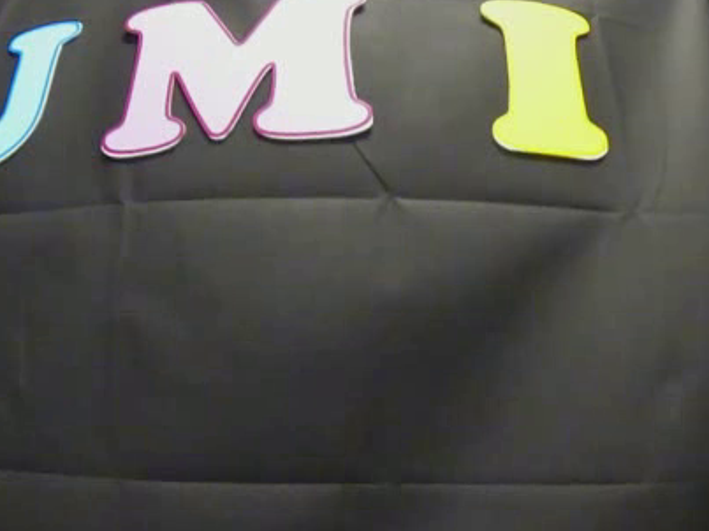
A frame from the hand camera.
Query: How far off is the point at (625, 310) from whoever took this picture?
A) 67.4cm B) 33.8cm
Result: A)
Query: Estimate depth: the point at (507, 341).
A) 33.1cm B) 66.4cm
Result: B)
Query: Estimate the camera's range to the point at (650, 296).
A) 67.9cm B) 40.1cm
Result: A)
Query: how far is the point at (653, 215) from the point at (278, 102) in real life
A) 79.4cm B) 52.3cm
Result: B)
